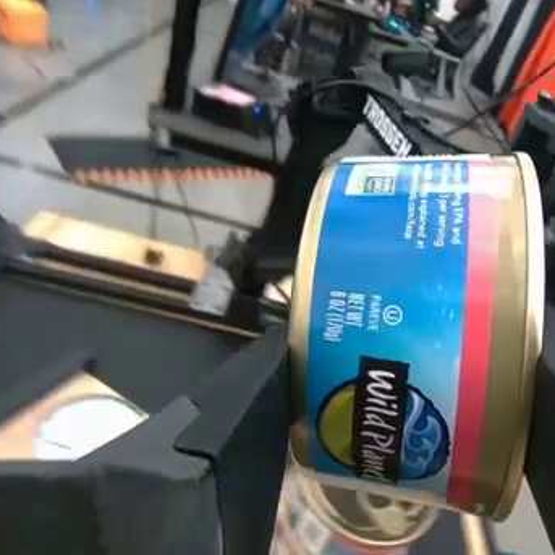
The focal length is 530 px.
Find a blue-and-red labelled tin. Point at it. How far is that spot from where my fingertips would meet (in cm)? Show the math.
Where the fingertips would meet: at (396, 361), depth ≈ 11.0 cm
Blue-and-red labelled tin: at (416, 319), depth ≈ 9.2 cm
Forward = object depth - fingertip depth = 9.2 - 11.0 = -1.8 cm
Right of the fingertips ≈ 0.2 cm
Down from the fingertips ≈ -1.0 cm
Total distance = √(forward² + right² + down²) = √((-1.8)² + 0.2² + (-1.0)²) = 2.1 cm
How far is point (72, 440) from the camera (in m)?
0.42
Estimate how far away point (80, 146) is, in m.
3.02
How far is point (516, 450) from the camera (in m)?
0.09
